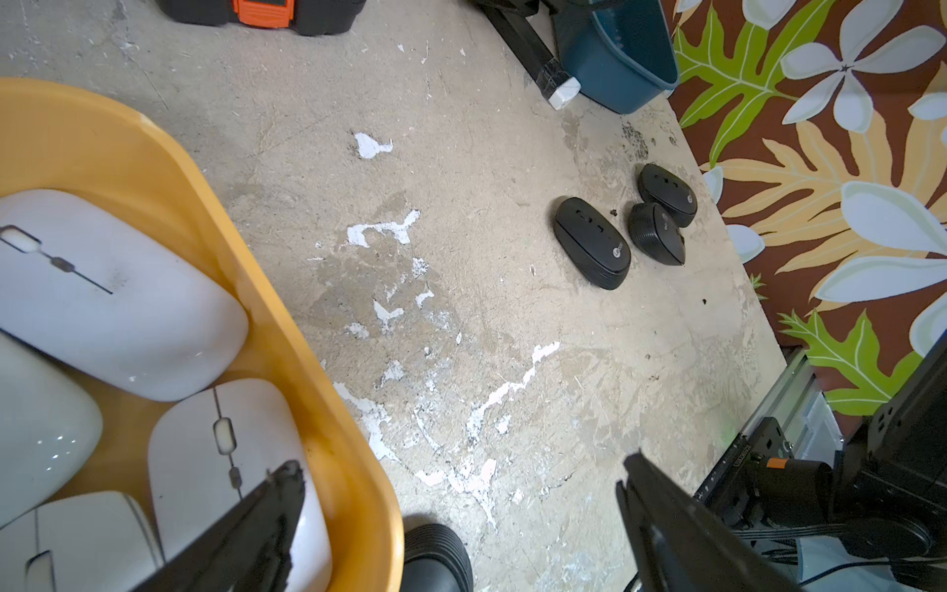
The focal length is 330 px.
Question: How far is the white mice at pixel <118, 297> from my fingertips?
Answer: 168 millimetres

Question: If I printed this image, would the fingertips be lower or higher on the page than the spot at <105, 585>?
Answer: higher

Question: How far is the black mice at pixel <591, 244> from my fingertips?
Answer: 268 millimetres

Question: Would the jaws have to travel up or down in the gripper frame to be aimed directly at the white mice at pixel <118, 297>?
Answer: up

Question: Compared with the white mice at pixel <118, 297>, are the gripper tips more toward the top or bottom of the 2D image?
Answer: bottom

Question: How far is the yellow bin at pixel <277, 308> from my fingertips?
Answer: 103 millimetres

